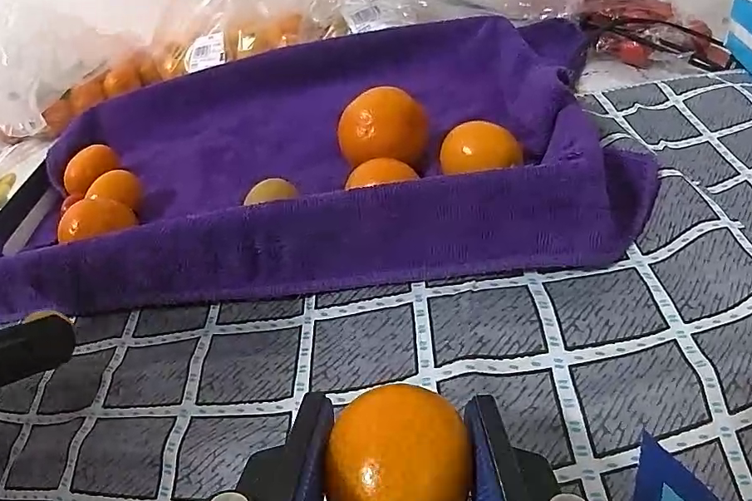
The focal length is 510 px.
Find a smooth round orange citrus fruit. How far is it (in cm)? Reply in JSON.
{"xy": [474, 146], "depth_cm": 19.5}
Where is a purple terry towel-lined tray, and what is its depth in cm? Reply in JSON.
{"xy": [206, 135], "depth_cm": 32.1}
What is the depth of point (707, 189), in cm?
20.2
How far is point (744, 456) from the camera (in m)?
0.11
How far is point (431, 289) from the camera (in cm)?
18.5
